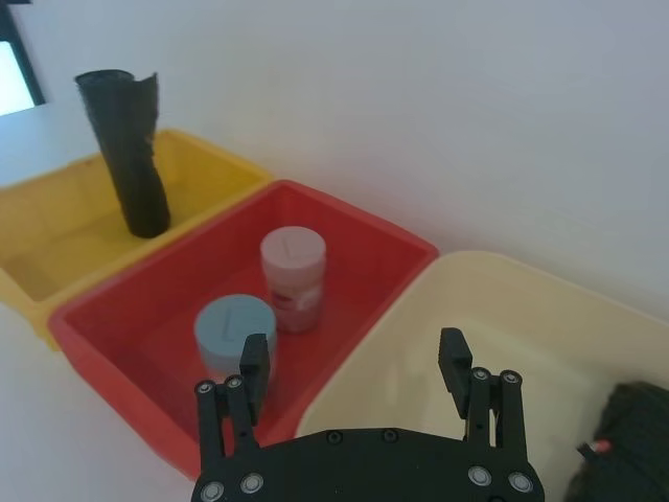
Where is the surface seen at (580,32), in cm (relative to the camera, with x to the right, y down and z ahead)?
(15.8, -14.1, 26.3)

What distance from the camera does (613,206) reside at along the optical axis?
30.6 centimetres

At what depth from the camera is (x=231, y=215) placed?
15.33 inches

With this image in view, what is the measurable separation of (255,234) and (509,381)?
1.073ft

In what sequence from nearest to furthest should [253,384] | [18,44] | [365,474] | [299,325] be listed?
[365,474], [253,384], [299,325], [18,44]

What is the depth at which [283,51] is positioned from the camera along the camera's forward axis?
0.433 metres

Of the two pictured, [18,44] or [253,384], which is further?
[18,44]

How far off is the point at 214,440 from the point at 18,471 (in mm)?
237

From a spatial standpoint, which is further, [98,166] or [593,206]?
[98,166]

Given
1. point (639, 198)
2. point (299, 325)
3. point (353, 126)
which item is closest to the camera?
point (639, 198)

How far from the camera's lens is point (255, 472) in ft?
0.335

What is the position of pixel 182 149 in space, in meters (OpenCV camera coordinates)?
(-0.181, -0.120, 0.479)

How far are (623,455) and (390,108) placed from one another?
32.1cm

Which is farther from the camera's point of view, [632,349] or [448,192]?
[448,192]

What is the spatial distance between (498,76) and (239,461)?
31.4 cm

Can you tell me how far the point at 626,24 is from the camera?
0.808ft

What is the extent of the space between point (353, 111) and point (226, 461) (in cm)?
36.9

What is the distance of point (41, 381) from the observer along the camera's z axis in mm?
308

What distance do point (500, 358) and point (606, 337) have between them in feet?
0.266

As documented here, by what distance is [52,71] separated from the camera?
742mm

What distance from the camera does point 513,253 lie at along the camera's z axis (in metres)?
0.382

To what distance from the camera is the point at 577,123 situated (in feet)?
0.959

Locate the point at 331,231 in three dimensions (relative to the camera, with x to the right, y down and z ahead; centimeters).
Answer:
(-0.5, -1.9, 41.1)
